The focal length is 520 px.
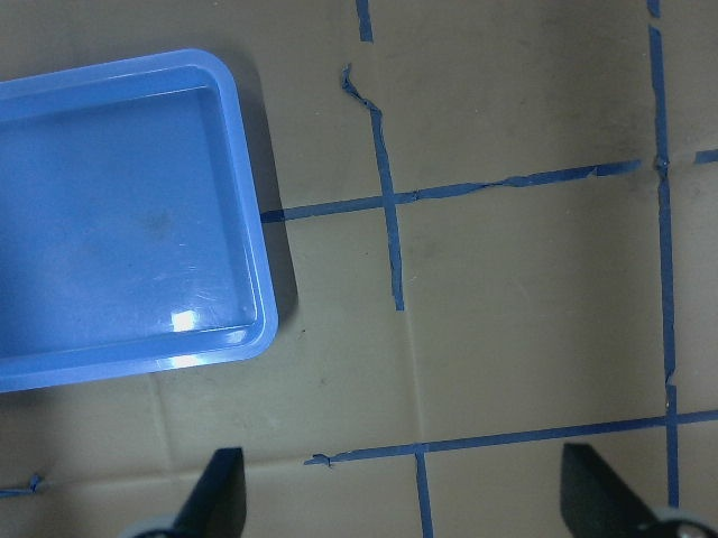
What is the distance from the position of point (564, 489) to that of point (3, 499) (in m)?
0.602

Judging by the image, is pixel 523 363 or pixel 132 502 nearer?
pixel 523 363

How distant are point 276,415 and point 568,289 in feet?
0.975

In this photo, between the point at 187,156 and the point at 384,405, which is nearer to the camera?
the point at 187,156

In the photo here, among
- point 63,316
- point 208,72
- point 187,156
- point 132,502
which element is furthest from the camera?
point 132,502

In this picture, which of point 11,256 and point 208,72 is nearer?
point 208,72

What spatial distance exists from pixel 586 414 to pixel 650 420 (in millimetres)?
61

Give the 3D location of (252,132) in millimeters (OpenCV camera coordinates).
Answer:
(-95, -120, 459)

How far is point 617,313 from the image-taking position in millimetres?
474

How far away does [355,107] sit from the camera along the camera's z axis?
17.79 inches

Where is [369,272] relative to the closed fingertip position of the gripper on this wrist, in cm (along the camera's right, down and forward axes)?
(-0.4, -5.4, 31.6)

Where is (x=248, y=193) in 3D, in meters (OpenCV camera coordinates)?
(-0.094, -0.063, 0.437)

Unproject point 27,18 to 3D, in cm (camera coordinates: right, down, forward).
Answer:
(-29.1, -21.9, 45.0)

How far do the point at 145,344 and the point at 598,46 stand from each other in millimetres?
482

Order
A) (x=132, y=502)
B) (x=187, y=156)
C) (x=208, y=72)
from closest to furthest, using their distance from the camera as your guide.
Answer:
(x=208, y=72), (x=187, y=156), (x=132, y=502)

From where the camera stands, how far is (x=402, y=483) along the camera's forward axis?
1.677 ft

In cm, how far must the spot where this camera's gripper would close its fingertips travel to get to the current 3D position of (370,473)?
37.9

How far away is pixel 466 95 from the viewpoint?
447mm

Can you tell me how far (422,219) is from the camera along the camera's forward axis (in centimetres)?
46.6

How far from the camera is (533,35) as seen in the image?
0.436 metres

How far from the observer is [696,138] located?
0.445 meters

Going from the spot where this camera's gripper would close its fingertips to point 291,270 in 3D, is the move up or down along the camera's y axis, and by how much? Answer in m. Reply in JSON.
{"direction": "up", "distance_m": 0.056}

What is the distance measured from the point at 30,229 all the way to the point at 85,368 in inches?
5.46

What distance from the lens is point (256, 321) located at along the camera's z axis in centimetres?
48.5

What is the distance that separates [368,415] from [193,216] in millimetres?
247

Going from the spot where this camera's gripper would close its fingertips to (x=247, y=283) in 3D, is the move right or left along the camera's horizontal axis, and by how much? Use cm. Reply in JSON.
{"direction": "left", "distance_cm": 11.7}

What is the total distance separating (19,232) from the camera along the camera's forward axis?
1.580 feet
